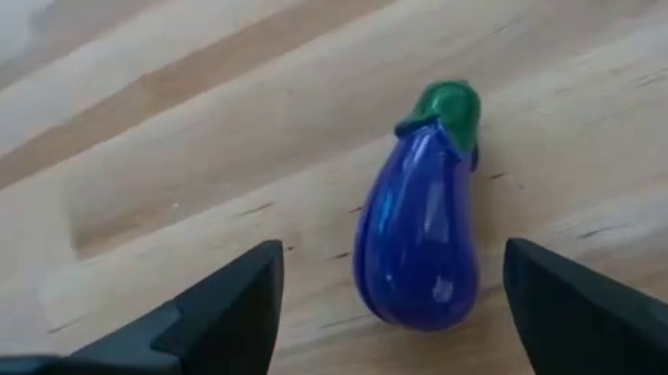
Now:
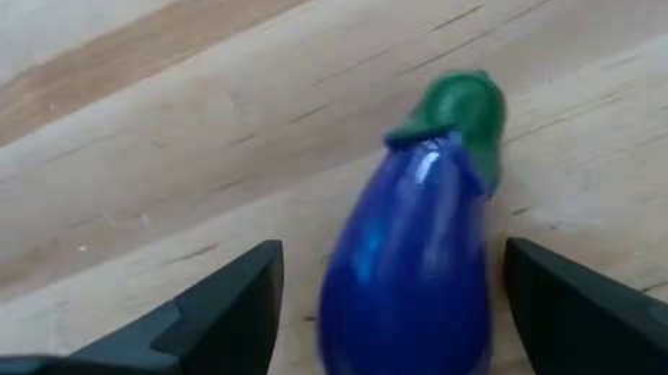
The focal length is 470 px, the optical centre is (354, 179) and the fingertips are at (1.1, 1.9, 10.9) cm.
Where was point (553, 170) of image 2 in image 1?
[522, 145]
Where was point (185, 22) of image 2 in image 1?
[254, 41]
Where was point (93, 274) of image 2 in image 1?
[184, 224]
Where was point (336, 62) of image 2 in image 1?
[363, 69]
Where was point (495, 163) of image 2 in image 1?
[474, 146]
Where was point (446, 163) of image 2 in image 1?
[436, 147]
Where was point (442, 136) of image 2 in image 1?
[433, 127]
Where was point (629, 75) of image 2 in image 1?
[578, 76]
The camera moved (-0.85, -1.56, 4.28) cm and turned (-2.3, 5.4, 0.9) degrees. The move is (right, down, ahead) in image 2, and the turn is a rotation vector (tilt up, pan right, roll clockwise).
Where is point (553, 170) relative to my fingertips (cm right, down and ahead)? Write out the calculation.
Match in image 1: (522, 145)
Lens distortion: small
With the camera's turn undone = (522, 145) rotated by (2.3, -5.4, -0.9) degrees = (473, 125)
Disparity in x = 473 - 553 = -80 px
Pixels from centre = 473 - 354 = 119 px
Depth = (focal length · move right - pixels from centre · move ahead) / disparity = (470 · (-0.85) - 119 · 4.28) / (-80) = (-399.5 - 509.32) / (-80) = -908.82 / (-80) = 11.4 cm
Right of the camera = (x - centre x) · depth / focal length = (553 - 354) · 11.4 / 470 = 4.8 cm
Down from the camera = (y - centre y) · depth / focal length = (170 - 179) · 11.4 / 470 = -0.2 cm
Offset = (right, down, depth) - fingertips = (4.8, -0.2, 11.4) - (1.1, 1.9, 10.9) = (3.7, -2.1, 0.5) cm
Between the fingers? maybe
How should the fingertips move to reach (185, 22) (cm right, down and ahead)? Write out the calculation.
Match in image 1: (254, 41)
Lens distortion: small
With the camera's turn undone = (254, 41) rotated by (2.3, -5.4, -0.9) degrees = (203, 18)
Disparity in x = 203 - 185 = 18 px
Pixels from centre = 203 - 354 = -151 px
Depth = (focal length · move right - pixels from centre · move ahead) / disparity = (470 · (-0.85) - (-151) · 4.28) / 18 = (-399.5 - (-646.28)) / 18 = 246.78 / 18 = 13.7 cm
Right of the camera = (x - centre x) · depth / focal length = (185 - 354) · 13.7 / 470 = -4.9 cm
Down from the camera = (y - centre y) · depth / focal length = (22 - 179) · 13.7 / 470 = -4.6 cm
Offset = (right, down, depth) - fingertips = (-4.9, -4.6, 13.7) - (1.1, 1.9, 10.9) = (-6.0, -6.5, 2.8) cm
Between the fingers? no
